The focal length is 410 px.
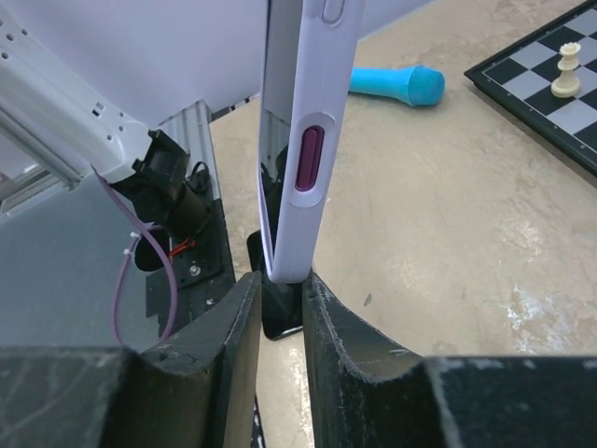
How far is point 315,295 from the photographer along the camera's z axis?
0.113m

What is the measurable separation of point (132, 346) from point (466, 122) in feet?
1.611

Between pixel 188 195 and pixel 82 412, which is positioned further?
pixel 188 195

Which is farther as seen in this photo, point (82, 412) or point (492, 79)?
point (492, 79)

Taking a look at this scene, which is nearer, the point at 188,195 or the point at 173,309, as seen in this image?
the point at 173,309

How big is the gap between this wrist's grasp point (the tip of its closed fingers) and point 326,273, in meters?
0.308

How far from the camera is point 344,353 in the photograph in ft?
0.242

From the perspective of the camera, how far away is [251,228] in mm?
534

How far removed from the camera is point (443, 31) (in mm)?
607

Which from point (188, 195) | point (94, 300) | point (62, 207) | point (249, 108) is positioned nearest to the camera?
point (188, 195)

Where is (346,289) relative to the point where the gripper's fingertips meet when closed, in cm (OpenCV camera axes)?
(5.8, 4.2, 28.5)

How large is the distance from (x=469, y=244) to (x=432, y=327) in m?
0.094

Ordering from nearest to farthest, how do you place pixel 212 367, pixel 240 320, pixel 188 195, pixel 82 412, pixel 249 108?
1. pixel 82 412
2. pixel 212 367
3. pixel 240 320
4. pixel 188 195
5. pixel 249 108

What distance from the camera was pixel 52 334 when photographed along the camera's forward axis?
0.561 meters

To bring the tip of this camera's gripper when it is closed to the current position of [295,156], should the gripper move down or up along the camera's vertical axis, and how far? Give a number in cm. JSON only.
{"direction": "up", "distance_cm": 4.5}

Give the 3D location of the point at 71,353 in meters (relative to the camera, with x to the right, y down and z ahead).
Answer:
(-0.019, 0.011, 0.033)

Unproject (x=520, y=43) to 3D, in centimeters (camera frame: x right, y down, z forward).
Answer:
(27.1, -22.0, 50.3)

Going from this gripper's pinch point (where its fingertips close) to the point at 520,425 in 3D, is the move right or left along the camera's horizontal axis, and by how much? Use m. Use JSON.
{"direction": "right", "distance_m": 0.025}

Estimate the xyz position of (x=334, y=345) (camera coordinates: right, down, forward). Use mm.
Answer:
(7, 24, 79)

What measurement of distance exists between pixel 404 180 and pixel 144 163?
0.298 meters

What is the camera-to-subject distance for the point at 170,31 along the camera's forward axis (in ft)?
2.130

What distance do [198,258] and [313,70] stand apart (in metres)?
0.468

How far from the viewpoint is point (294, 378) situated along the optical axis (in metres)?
0.400

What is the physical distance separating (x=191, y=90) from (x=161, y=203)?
0.345 meters

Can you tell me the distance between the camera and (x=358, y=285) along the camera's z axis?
429mm

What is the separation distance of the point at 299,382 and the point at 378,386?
1.240 ft

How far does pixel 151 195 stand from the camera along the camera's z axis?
45.9 centimetres
